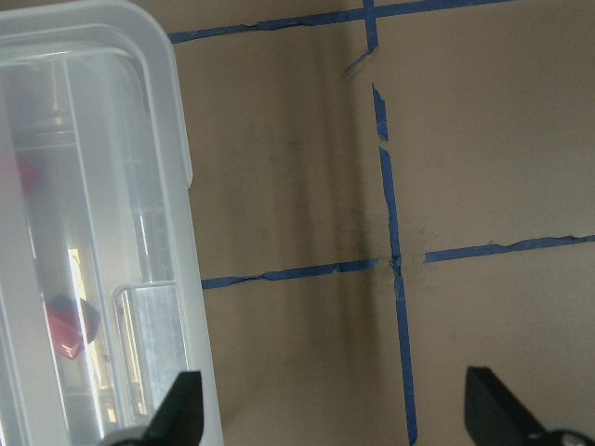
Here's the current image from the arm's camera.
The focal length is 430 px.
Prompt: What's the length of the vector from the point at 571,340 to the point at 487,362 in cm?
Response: ~8.9 cm

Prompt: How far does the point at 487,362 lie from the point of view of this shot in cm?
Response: ~44.2 cm

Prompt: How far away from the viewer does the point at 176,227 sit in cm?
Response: ~23.9 cm

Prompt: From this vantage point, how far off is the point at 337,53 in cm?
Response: ~40.9 cm

